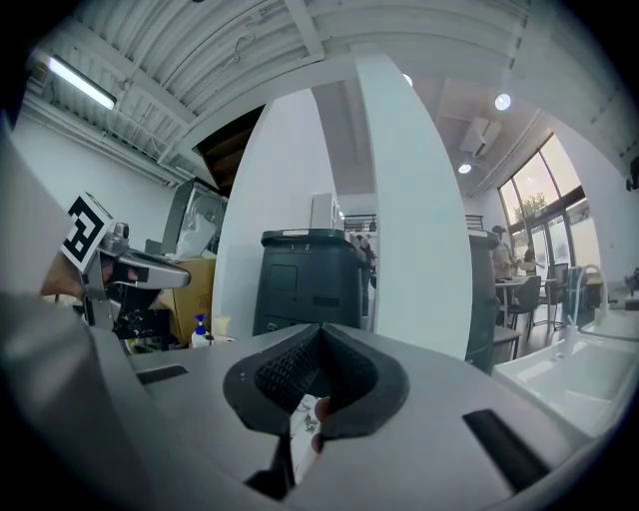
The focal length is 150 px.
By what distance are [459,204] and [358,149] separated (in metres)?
4.591

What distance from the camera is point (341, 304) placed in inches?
25.34

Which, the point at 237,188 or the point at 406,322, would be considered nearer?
the point at 406,322

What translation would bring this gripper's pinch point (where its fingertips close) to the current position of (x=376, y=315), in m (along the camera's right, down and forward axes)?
(0.123, 0.084, 0.188)

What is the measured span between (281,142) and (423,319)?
1624 mm

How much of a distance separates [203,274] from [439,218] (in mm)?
1076

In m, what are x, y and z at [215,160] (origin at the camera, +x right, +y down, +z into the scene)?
(-1.643, -1.405, 1.839)

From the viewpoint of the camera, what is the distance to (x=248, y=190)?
35.54 inches

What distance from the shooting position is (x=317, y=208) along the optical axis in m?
1.981

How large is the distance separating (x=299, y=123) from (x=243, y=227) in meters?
1.582

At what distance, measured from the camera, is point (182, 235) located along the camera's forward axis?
115.3 cm

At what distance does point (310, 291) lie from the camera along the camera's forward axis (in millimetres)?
675

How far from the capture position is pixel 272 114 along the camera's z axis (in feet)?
3.380

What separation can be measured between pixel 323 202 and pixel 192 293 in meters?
1.751

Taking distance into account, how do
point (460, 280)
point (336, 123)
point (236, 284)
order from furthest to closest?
1. point (336, 123)
2. point (236, 284)
3. point (460, 280)

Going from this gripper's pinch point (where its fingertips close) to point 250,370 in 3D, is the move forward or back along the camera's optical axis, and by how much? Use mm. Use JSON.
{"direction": "back", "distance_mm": 60}

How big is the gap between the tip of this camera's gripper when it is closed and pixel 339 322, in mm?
586

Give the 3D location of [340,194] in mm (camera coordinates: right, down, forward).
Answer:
(787, -2330, 5925)

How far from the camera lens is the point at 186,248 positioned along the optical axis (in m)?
1.183

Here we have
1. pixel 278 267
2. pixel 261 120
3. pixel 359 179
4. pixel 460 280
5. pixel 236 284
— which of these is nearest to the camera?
pixel 460 280

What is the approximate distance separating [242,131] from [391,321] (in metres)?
2.299

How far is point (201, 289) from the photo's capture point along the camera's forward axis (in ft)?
2.362

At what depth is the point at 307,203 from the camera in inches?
73.29

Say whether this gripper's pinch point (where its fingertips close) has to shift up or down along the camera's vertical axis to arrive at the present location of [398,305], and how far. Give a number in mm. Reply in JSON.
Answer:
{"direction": "down", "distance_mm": 61}

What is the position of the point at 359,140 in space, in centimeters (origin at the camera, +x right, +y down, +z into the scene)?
(103.4, -300.5, 349.2)

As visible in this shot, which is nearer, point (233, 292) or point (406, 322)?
point (406, 322)

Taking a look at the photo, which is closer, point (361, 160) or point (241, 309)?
point (241, 309)
